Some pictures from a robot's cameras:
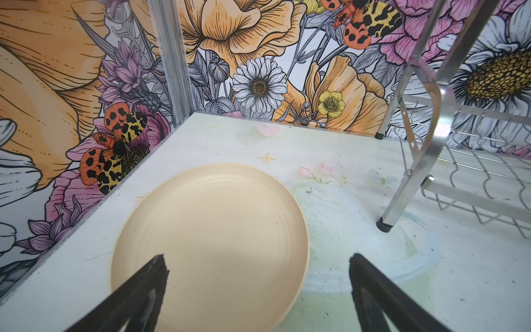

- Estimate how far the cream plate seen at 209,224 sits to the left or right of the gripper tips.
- left 2.3 in
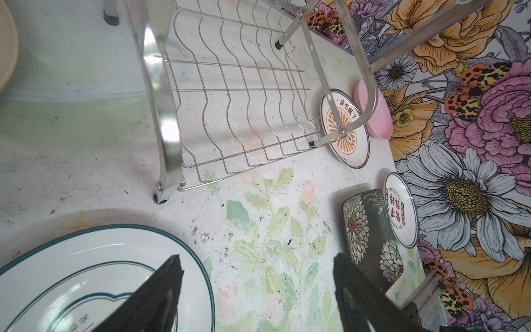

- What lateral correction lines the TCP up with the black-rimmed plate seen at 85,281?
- left 6.4 in
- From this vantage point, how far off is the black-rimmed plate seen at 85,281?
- ~7.0 in
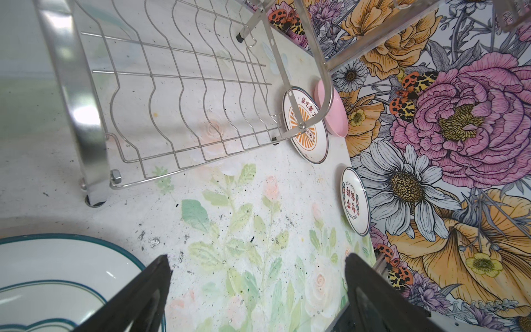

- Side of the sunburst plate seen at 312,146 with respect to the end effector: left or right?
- right
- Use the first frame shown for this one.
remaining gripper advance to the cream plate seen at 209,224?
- ~4.4 in
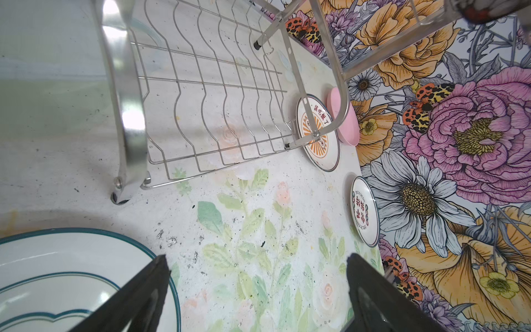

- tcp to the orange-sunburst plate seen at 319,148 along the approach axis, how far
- ~15.8 in
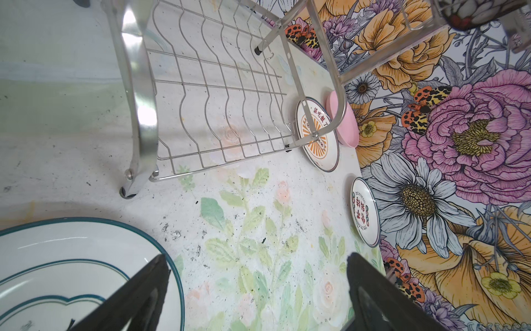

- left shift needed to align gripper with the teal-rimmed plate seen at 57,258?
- yes
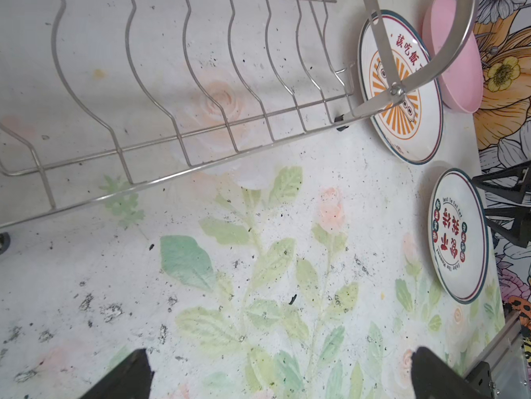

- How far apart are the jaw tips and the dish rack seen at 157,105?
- ~7.3 in
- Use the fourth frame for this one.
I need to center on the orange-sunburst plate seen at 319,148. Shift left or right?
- right
